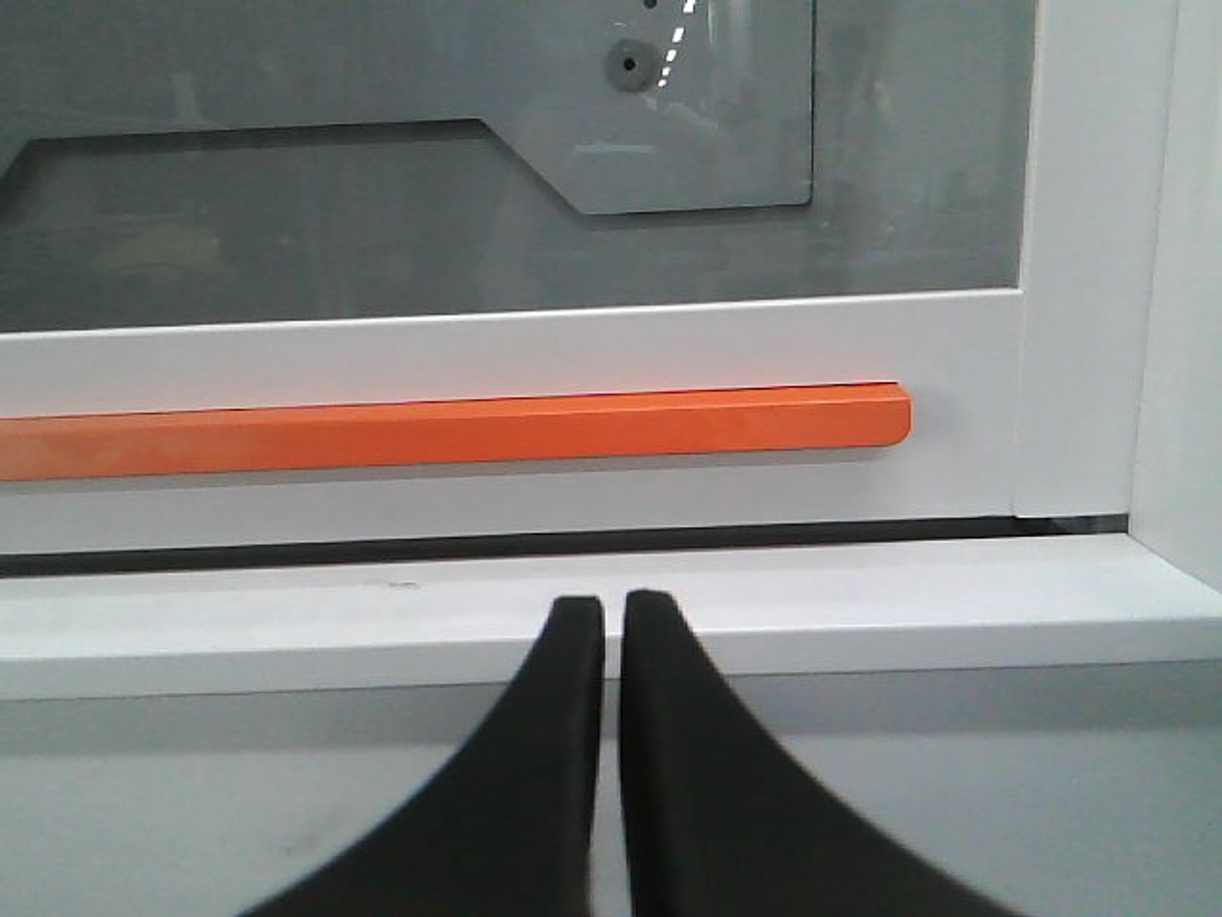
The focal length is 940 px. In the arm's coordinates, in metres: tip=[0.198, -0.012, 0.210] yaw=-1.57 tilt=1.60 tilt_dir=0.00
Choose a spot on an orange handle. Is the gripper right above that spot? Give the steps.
Orange handle: pixel (449, 432)
Where the gripper would land: below the image
Error right in the image: about -0.072 m
Error up in the image: about 0.281 m
Image right, in the arm's axes = (cos(yaw), sin(yaw)) = (cos(-1.57), sin(-1.57)) = (0.001, -1.000)
Image up, in the arm's axes = (-sin(yaw), cos(yaw)) = (1.000, 0.001)
Move = error right * image right + error up * image up = -0.072 * (0.001, -1.000) + 0.281 * (1.000, 0.001) = (0.281, 0.072) m
Goal = tip + move = (0.198, -0.012) + (0.281, 0.072) = (0.479, 0.060) m
Distance to move = sqrt(0.281^2 + 0.072^2) = 0.290 m
Lined up (within 0.02 m)? 0.290 >= 0.02, so no
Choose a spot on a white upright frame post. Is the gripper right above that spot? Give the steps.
White upright frame post: pixel (1089, 268)
Where the gripper would land: below the image
Error right in the image: about 0.203 m
Error up in the image: about 0.298 m
Image right, in the arm's axes = (cos(yaw), sin(yaw)) = (cos(-1.57), sin(-1.57)) = (0.001, -1.000)
Image up, in the arm's axes = (-sin(yaw), cos(yaw)) = (1.000, 0.001)
Move = error right * image right + error up * image up = 0.203 * (0.001, -1.000) + 0.298 * (1.000, 0.001) = (0.298, -0.203) m
Goal = tip + move = (0.198, -0.012) + (0.298, -0.203) = (0.496, -0.215) m
Distance to move = sqrt(0.298^2 + (-0.203)^2) = 0.361 m
Lined up (within 0.02 m)? 0.361 >= 0.02, so no
